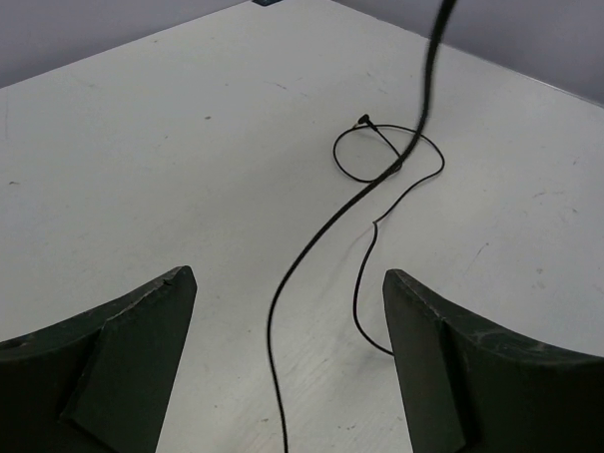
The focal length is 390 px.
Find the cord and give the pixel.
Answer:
(318, 234)

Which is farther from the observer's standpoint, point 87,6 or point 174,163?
point 87,6

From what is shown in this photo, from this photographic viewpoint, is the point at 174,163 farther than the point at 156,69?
No

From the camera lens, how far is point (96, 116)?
449 millimetres

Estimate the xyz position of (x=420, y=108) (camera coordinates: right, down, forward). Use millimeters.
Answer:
(151, -150, 499)

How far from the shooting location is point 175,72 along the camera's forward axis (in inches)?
20.43

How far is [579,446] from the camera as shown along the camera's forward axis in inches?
1.94

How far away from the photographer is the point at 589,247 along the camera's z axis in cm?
36.6

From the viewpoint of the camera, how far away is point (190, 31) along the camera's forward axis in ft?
1.95

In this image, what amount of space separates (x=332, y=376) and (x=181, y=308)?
0.17 metres

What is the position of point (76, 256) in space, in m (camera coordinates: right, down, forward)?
(-0.189, 0.026, 0.326)

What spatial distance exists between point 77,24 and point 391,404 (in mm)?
576

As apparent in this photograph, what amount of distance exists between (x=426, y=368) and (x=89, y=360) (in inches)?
3.06

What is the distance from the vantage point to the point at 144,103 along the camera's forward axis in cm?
47.1

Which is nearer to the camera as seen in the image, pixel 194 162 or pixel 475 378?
pixel 475 378

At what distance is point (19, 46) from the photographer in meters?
0.47

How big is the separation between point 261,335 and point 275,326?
0.01 meters

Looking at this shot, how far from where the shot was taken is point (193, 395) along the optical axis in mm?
261
